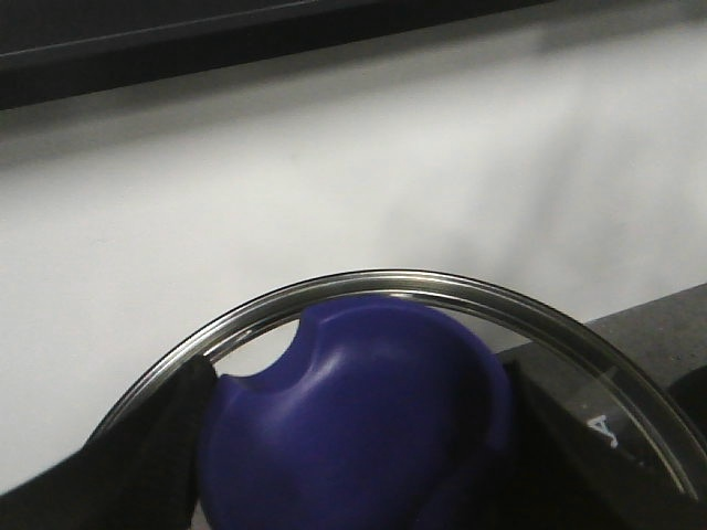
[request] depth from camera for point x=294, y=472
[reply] It's roughly 10.2 cm from the lens.
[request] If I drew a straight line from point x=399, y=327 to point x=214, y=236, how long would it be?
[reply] Roughly 26.4 cm in a straight line.
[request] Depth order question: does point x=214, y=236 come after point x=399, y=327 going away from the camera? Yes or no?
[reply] yes
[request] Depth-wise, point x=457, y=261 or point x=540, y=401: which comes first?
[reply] Point x=540, y=401 is closer.
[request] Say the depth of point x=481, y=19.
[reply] About 34.9 cm from the camera.
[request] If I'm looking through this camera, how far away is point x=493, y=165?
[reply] Somewhere near 40.1 cm.
